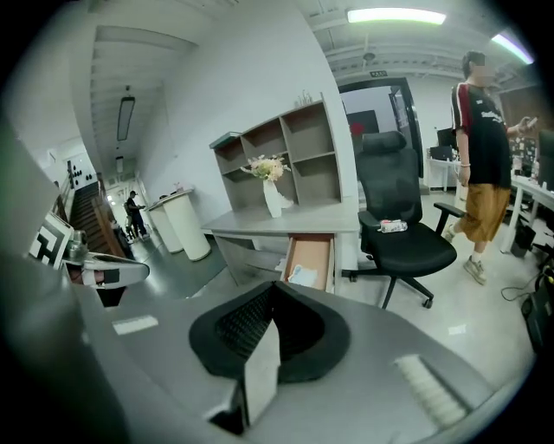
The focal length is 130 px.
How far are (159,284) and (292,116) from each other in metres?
1.996

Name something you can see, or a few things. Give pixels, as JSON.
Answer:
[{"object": "person", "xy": [480, 146]}]

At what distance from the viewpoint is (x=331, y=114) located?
0.654m

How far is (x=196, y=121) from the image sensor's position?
117.6cm

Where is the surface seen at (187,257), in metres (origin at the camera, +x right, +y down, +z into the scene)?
(-1.188, 0.538, 1.556)

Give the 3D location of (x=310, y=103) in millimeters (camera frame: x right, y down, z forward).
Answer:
(205, -663, 604)

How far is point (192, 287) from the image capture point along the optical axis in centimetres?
100.5

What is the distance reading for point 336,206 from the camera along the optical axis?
69.5 cm

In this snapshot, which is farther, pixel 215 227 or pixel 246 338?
pixel 215 227

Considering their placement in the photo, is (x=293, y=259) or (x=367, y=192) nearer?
(x=293, y=259)

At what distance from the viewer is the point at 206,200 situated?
5.248 feet

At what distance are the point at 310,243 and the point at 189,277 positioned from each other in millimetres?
1281

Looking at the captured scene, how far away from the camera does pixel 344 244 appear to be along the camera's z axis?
38.14 inches

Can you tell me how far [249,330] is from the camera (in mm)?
74

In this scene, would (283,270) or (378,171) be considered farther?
(378,171)

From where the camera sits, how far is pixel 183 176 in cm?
166.8

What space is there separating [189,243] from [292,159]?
143.7cm

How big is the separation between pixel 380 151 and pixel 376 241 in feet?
2.403
